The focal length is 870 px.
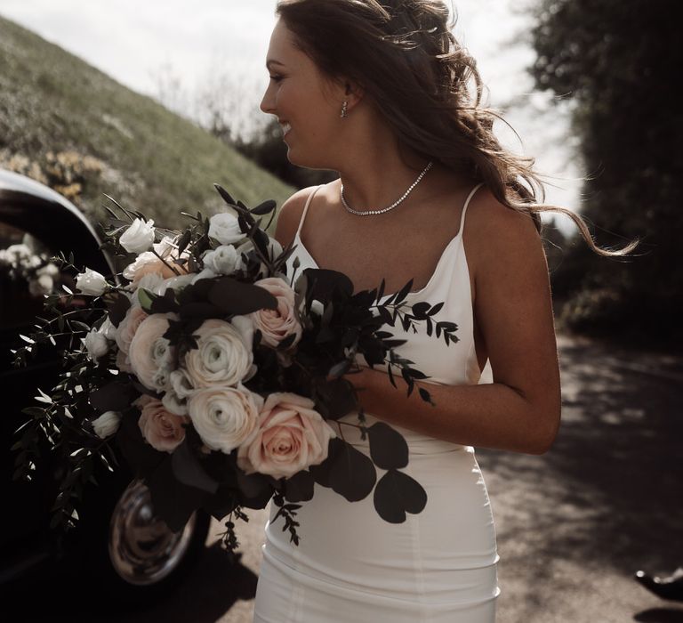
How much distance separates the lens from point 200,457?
1637 mm

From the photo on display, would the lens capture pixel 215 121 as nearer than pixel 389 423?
No

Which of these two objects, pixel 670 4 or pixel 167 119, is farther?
pixel 167 119

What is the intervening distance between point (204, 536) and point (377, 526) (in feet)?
8.46

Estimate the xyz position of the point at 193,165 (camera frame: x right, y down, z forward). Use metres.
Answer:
(-2.77, -2.74, 16.23)

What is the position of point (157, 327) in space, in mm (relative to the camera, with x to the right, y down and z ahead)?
(-346, 29, 1635)

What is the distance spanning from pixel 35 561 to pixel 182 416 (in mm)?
2352

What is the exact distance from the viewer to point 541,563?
209 inches

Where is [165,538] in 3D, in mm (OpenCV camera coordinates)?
(-861, 1110, 4254)

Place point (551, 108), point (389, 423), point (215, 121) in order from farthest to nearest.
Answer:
point (215, 121) > point (551, 108) > point (389, 423)

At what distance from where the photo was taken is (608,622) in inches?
178

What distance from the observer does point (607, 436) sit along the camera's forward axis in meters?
9.27

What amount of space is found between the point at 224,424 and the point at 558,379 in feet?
2.96

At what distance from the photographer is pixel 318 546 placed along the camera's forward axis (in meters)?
2.17

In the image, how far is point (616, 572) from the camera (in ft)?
17.1

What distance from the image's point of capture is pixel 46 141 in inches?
474

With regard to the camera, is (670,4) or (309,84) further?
(670,4)

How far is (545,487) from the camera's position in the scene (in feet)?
23.3

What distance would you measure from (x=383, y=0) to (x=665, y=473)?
6616 mm

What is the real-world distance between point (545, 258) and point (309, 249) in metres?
0.71

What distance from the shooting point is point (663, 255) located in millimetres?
15930

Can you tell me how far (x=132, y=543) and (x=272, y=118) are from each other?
24.4 metres

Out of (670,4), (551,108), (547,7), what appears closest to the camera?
(670,4)
